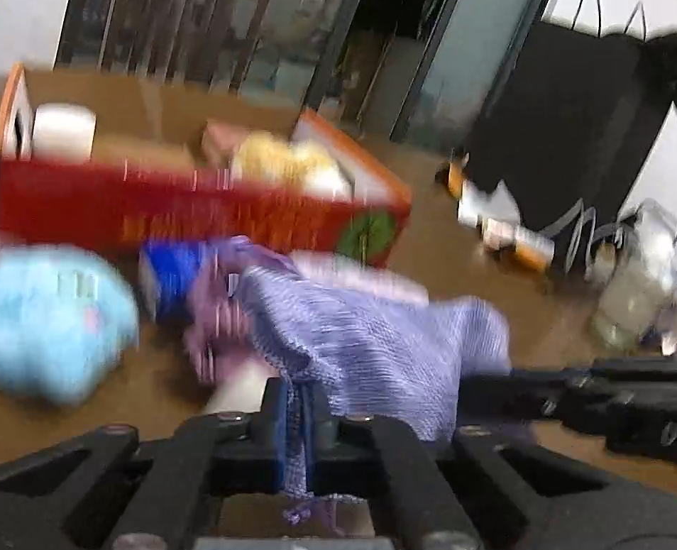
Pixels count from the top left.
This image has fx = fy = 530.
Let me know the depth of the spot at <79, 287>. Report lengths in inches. That's 9.3 in.
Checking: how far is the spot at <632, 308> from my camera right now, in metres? That's 0.544 m.
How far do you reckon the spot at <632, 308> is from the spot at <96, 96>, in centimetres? 62.1 cm or so.
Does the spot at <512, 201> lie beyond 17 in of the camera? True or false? True.
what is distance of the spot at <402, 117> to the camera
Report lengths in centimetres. Somewhere near 270.4 cm.
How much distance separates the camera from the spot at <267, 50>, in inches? Approximately 86.1 in.
